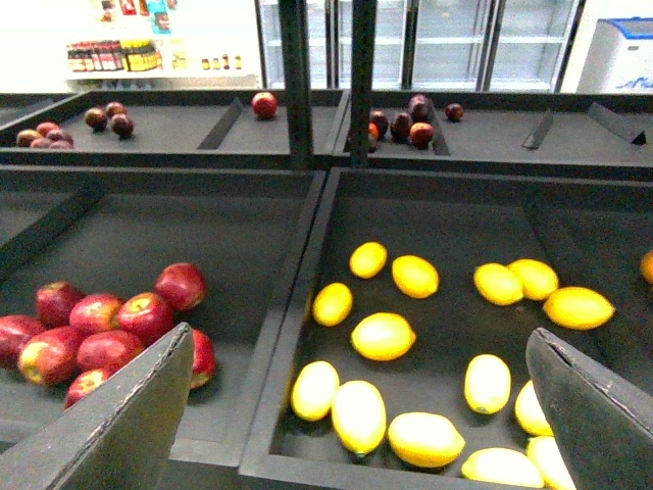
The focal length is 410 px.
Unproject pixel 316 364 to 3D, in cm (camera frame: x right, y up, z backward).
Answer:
(-1.4, -15.8, -55.6)

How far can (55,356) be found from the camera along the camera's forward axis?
0.551 m

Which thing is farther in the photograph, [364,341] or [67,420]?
[364,341]

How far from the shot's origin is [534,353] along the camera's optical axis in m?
0.099

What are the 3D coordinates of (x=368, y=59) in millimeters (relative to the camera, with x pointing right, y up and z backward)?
(86, 391, -832)

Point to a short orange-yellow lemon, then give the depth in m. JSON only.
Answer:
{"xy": [415, 277], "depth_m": 0.693}

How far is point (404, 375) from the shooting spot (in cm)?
57.6

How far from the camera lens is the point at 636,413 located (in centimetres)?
7.1

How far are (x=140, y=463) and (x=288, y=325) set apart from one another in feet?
1.558

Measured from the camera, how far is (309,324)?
626mm

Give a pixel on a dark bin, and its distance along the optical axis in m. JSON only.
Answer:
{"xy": [307, 256], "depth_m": 0.677}

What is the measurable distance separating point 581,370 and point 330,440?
474mm

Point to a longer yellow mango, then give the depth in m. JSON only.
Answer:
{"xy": [425, 440], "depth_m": 0.446}

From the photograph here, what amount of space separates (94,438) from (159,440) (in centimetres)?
2.1

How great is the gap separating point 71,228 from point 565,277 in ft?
3.430

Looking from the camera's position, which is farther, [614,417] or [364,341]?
[364,341]

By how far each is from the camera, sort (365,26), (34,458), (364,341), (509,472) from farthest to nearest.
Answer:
1. (365,26)
2. (364,341)
3. (509,472)
4. (34,458)

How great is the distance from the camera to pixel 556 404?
0.089 meters

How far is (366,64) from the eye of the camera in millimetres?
838

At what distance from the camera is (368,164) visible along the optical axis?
38.40 inches
